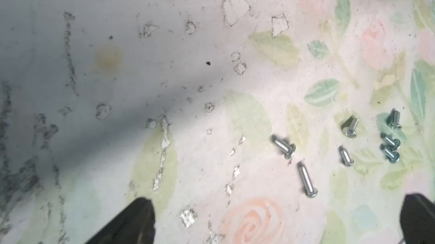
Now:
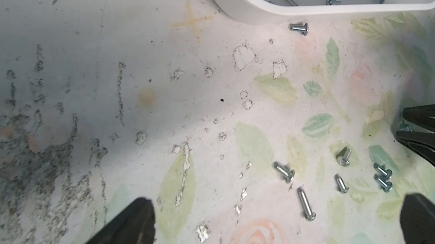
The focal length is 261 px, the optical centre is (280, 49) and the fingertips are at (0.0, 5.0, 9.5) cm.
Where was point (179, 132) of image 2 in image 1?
[154, 103]
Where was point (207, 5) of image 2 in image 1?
out of view
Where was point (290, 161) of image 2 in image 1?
[290, 134]
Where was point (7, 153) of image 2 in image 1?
out of view
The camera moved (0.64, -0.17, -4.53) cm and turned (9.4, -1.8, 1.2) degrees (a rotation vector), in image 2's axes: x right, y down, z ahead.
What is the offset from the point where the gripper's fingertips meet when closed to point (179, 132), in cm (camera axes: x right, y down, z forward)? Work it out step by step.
Same point in image 1: (154, 103)
Lens distortion: small
Corrected for the turn = (154, 103) rotated by (-9.4, 1.8, -1.2) degrees = (160, 151)
Disparity in x = 160 − 179 = -19 px
Pixels from centre = 160 − 280 = -120 px
Depth = (focal length × move right − pixels from centre × move ahead) / disparity = (261 × 0.64 − (-120) × (-4.53)) / (-19) = (167.04 − 543.6) / (-19) = -376.56 / (-19) = 19.8 cm
Right of the camera ≈ -7.6 cm
Down from the camera ≈ 5.8 cm
Offset = (right, down, depth) − fingertips = (-7.6, 5.8, 19.8) − (0.0, 5.0, 9.5) = (-7.6, 0.8, 10.3) cm
Would the fingertips close on that exact spot? no
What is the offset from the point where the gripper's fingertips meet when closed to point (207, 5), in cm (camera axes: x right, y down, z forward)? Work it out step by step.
Same point in image 1: out of view, so can't triangulate
Depth by eye ≈ 21.8 cm
Right of the camera ≈ -6.1 cm
Down from the camera ≈ -3.5 cm
Offset = (right, down, depth) − fingertips = (-6.1, -3.5, 21.8) − (0.0, 5.0, 9.5) = (-6.1, -8.5, 12.3) cm
Would the fingertips close on that exact spot? no
